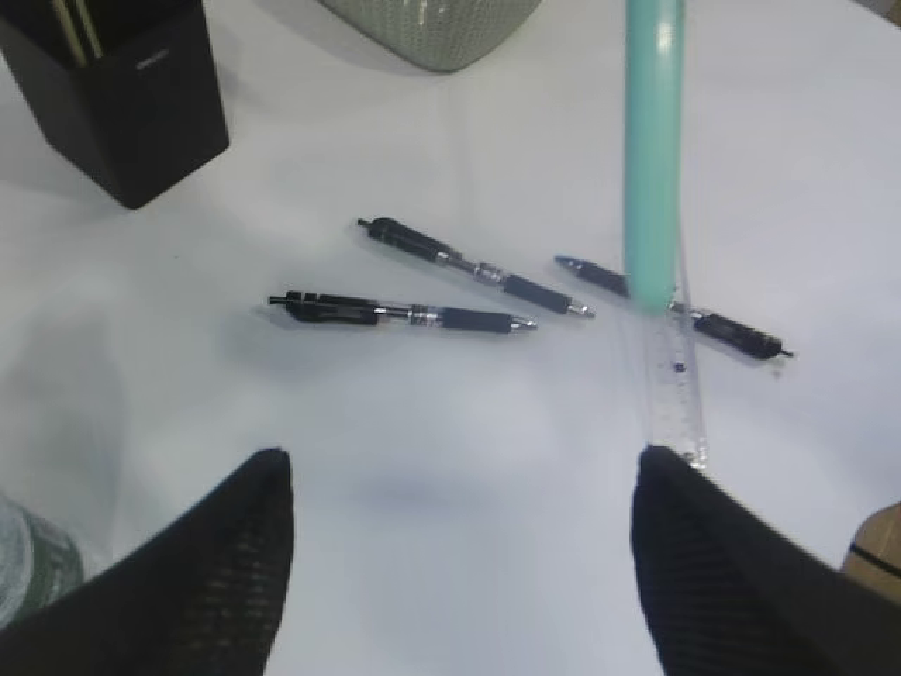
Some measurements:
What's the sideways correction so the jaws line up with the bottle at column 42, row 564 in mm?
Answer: 138 mm left, more or less.
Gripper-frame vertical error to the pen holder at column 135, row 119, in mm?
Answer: It's 40 mm up.
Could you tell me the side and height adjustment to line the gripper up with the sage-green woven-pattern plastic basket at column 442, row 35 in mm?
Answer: Just 10 mm left and 80 mm up.
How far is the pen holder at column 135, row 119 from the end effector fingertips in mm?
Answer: Around 304 mm, I'd say.
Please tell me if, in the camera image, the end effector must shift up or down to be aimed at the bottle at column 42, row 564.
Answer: The answer is down.
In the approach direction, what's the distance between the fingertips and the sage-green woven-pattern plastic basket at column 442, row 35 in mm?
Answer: About 378 mm, forward only.
